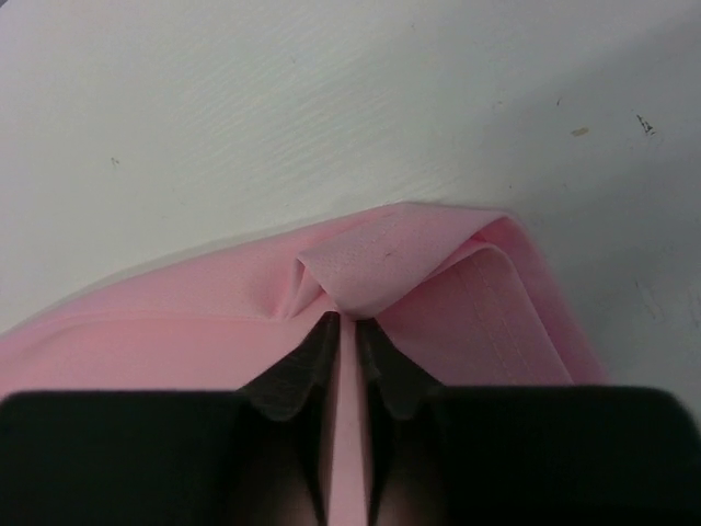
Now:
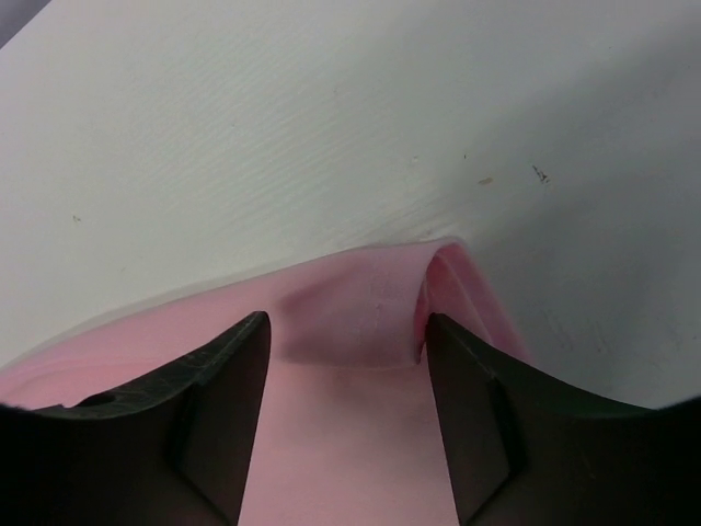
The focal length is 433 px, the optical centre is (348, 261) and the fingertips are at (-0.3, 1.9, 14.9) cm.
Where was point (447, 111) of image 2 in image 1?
[542, 50]
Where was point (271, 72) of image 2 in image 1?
[341, 2]
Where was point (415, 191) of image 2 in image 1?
[497, 140]
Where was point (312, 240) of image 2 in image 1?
[376, 191]
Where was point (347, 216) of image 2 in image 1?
[417, 165]
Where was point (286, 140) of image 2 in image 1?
[353, 79]
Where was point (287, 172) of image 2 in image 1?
[352, 115]
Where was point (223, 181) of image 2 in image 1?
[280, 123]
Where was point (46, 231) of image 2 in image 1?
[81, 173]
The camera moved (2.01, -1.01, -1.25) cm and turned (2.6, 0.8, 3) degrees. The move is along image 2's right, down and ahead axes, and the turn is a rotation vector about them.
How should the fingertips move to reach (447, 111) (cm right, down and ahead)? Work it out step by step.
Same point in image 1: (542, 50)
Lens distortion: small
Corrected for the turn = (542, 50) rotated by (-2.6, -0.8, -3) degrees = (520, 66)
Parallax in x = 520 − 447 = 73 px
Pixels from centre = 520 − 348 = 172 px
Depth = (focal length × move right − pixels from centre × move ahead) ÷ parallax = (433 × 2.01 − 172 × (-1.25)) ÷ 73 = (870.33 − (-215)) ÷ 73 = 1085.33 ÷ 73 = 14.9 cm
Right of the camera = (x − centre x) × depth ÷ focal length = (447 − 348) × 14.9 ÷ 433 = 3.4 cm
Down from the camera = (y − centre y) × depth ÷ focal length = (111 − 261) × 14.9 ÷ 433 = -5.2 cm
From the fingertips = (right, down, depth) − fingertips = (3.4, -5.2, 14.9) − (-0.3, 1.9, 14.9) = (3.7, -7.1, 0.0) cm
Between the fingers? no
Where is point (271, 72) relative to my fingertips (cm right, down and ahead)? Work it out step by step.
Same point in image 1: (341, 2)
Lens distortion: small
Corrected for the turn = (341, 2) rotated by (-2.6, -0.8, -3) degrees = (323, 29)
Parallax in x = 323 − 271 = 52 px
Pixels from centre = 323 − 348 = -25 px
Depth = (focal length × move right − pixels from centre × move ahead) ÷ parallax = (433 × 2.01 − (-25) × (-1.25)) ÷ 52 = (870.33 − 31.25) ÷ 52 = 839.08 ÷ 52 = 16.1 cm
Right of the camera = (x − centre x) × depth ÷ focal length = (271 − 348) × 16.1 ÷ 433 = -2.9 cm
Down from the camera = (y − centre y) × depth ÷ focal length = (72 − 261) × 16.1 ÷ 433 = -7.0 cm
From the fingertips = (right, down, depth) − fingertips = (-2.9, -7.0, 16.1) − (-0.3, 1.9, 14.9) = (-2.6, -8.9, 1.2) cm
Between the fingers? no
